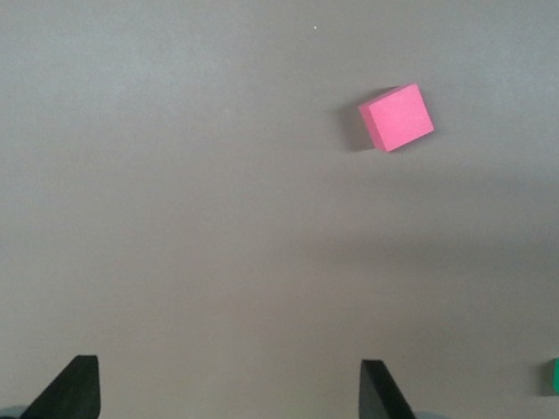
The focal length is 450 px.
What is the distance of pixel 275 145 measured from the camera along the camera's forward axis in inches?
23.07

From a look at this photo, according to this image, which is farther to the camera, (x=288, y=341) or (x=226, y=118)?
(x=288, y=341)

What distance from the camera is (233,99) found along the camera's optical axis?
0.573 meters

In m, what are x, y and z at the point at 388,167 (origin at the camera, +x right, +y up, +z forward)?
(0.143, 0.055, 0.593)

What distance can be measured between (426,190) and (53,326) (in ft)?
1.875

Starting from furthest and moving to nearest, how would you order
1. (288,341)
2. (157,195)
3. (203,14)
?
(288,341) > (157,195) > (203,14)

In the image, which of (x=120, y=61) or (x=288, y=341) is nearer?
(x=120, y=61)

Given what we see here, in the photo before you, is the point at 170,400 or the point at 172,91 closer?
the point at 172,91

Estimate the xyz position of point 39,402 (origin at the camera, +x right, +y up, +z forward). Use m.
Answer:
(-0.064, -0.052, 0.114)

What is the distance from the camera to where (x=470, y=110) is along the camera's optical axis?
1.895ft

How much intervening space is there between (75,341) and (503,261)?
62.9cm

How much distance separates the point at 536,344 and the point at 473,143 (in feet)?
1.017

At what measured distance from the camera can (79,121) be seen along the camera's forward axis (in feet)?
1.894

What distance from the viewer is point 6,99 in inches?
22.43

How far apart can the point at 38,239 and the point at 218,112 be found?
31.5cm

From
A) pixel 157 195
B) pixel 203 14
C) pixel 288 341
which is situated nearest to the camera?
pixel 203 14

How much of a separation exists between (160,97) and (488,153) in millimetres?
432

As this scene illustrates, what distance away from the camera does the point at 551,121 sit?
58.1 cm

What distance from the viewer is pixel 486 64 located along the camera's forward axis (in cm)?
56.6

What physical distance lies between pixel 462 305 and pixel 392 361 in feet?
0.423

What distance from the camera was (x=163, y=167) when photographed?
0.592 meters

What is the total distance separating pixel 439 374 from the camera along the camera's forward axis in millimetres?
660

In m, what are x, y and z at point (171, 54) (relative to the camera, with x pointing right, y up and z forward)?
(-0.138, 0.197, 0.560)
